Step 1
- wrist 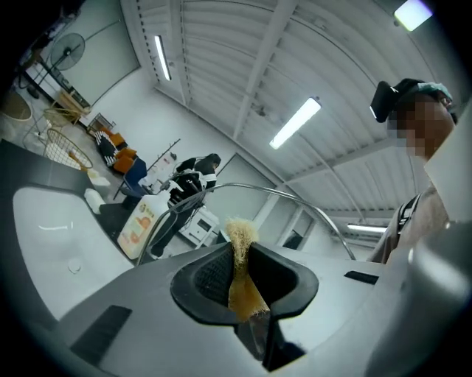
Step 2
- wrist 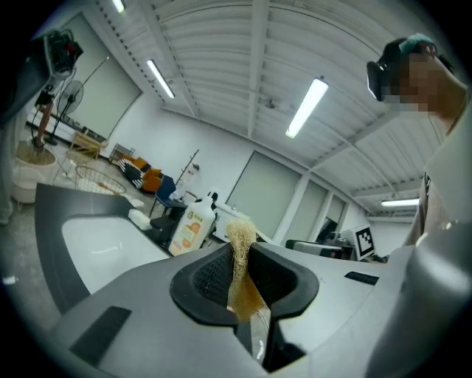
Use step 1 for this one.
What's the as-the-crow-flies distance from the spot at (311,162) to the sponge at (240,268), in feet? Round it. 9 feet
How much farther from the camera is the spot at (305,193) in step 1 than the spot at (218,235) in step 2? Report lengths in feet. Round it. 3 feet
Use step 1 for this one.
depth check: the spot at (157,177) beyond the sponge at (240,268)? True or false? true
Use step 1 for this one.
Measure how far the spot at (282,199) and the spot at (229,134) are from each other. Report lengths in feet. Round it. 8 feet
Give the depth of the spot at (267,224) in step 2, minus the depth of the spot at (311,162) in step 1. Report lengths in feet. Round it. 2 feet
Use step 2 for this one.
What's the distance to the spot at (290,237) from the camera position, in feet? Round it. 9 feet
